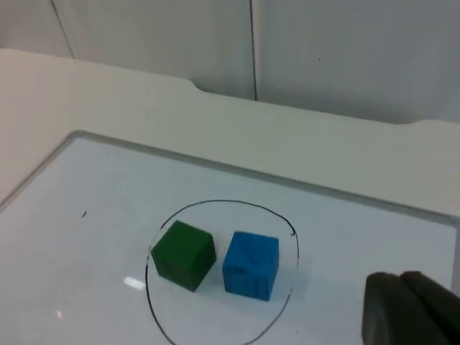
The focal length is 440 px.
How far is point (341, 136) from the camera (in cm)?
66.2
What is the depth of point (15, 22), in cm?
88.8
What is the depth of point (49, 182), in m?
0.64
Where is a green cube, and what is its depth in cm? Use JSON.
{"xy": [183, 254], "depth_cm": 46.2}
